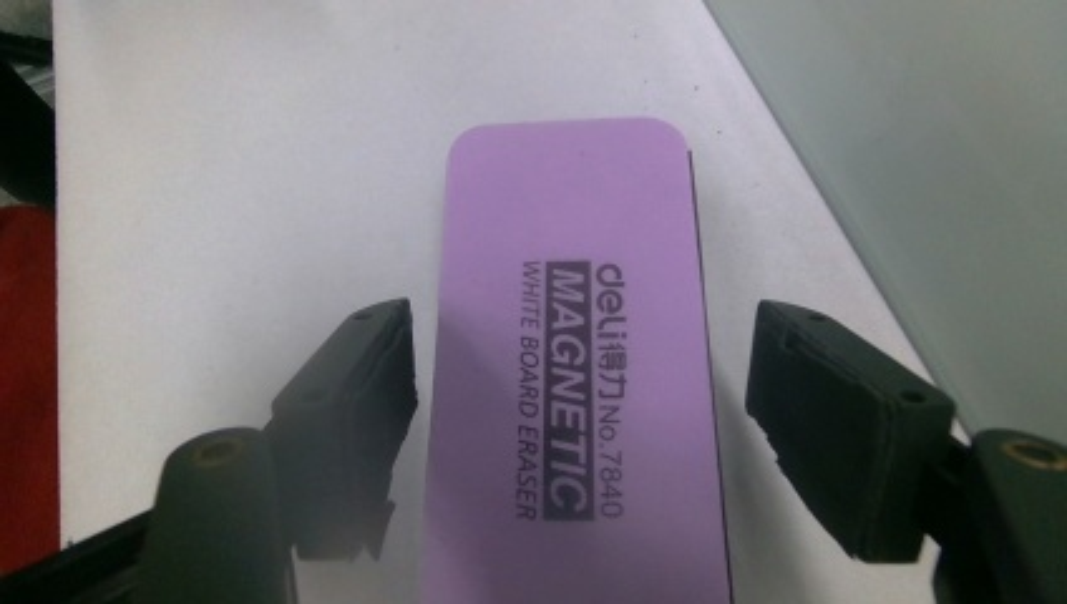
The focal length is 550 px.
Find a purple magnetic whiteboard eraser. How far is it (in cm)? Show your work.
Location: (567, 252)
Edge pixels: (436, 361), (708, 361)
Apparent size = 708 − 436 = 272 px
True size ≈ 4.9 cm
Distance = focal length × true size ÷ apparent size = 550 × 4.9 ÷ 272 = 9.9 cm
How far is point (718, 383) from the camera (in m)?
0.123
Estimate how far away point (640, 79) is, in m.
0.152
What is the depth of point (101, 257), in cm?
14.5
